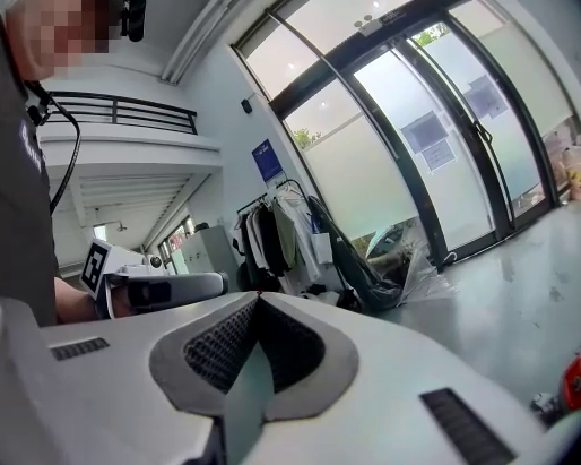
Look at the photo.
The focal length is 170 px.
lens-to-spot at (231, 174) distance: 222 cm
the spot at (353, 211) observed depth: 197 cm
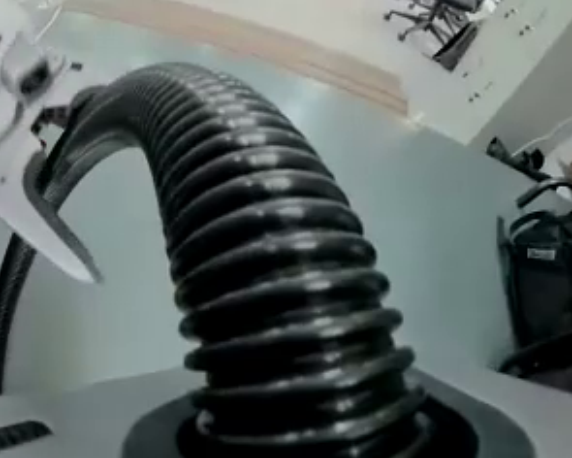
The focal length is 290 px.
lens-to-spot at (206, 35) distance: 119 cm
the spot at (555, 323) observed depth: 46 cm
